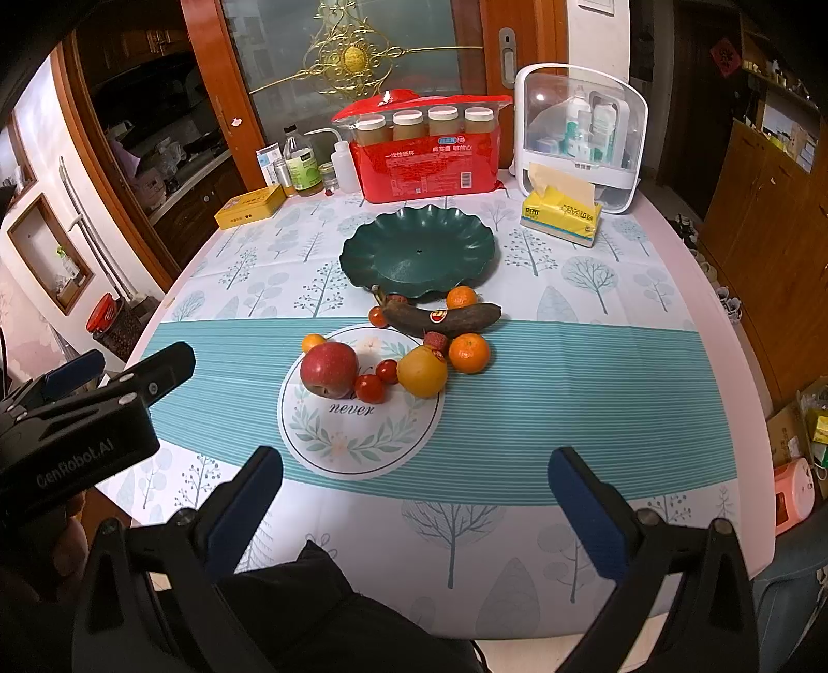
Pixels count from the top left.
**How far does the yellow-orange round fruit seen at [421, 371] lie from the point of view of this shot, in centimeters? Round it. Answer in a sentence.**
The yellow-orange round fruit seen at [421, 371] appears at a camera distance of 32 cm.

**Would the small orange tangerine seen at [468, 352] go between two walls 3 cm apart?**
No.

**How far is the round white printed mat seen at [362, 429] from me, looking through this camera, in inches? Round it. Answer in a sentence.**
The round white printed mat seen at [362, 429] appears at a camera distance of 13 in.

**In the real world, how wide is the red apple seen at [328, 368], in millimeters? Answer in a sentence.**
From the image, the width of the red apple seen at [328, 368] is estimated at 63 mm.

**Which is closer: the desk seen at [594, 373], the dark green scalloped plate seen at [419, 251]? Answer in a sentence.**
Depth-wise, of the desk seen at [594, 373] and the dark green scalloped plate seen at [419, 251], the nearer is the desk.

